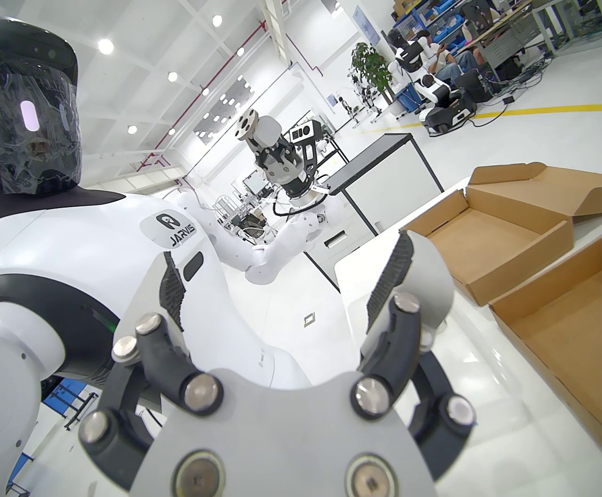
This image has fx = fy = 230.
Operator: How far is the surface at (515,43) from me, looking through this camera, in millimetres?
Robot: 2613 mm.
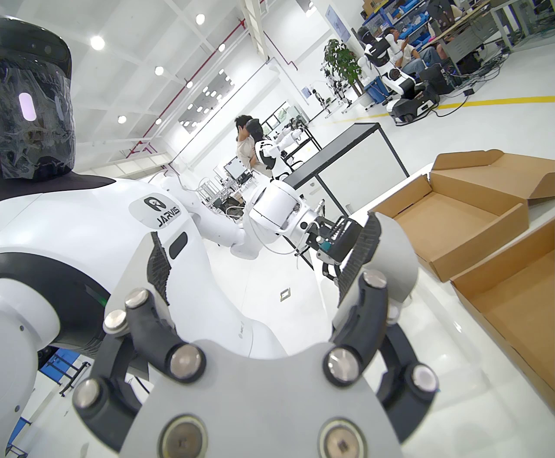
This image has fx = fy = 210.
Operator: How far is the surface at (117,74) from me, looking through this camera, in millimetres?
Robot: 3802 mm.
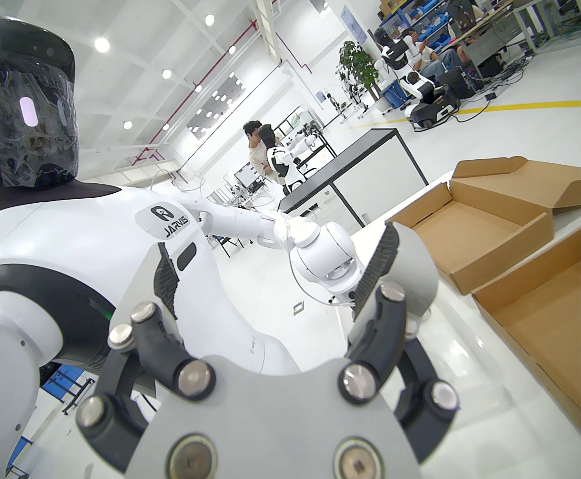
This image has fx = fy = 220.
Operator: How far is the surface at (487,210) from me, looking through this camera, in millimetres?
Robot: 531 mm.
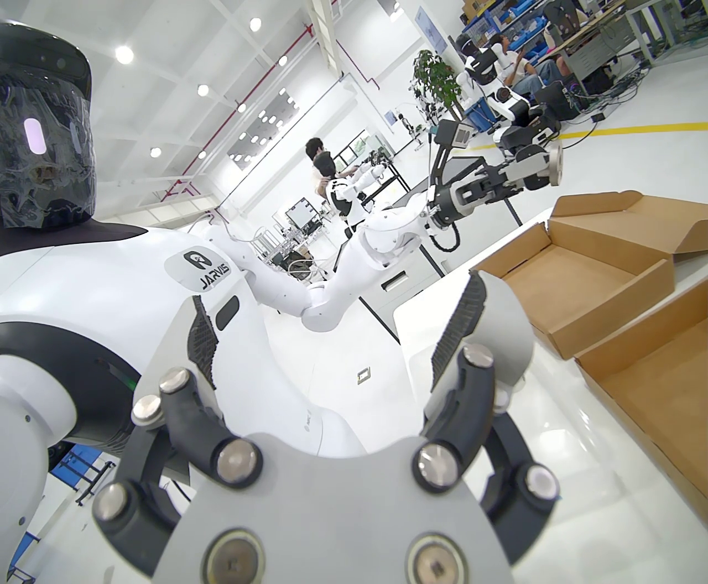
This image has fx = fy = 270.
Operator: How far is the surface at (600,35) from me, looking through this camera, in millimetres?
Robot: 2549 mm.
